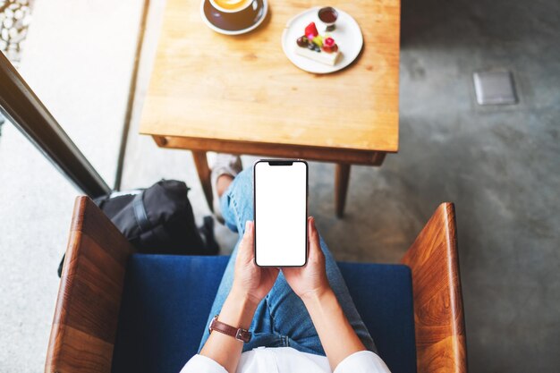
For the floor drain cover and the white plate located at column 339, row 35, which is farther from the camera?
A: the white plate
B: the floor drain cover
B
For my lab report, what is the width of the white plate located at column 339, row 35?
A: 16 cm
B: 11 cm
C: 25 cm
D: 37 cm
A
Tell me if the floor drain cover would slide into a 5 cm opening without touching the sides.
A: No
B: Yes
A
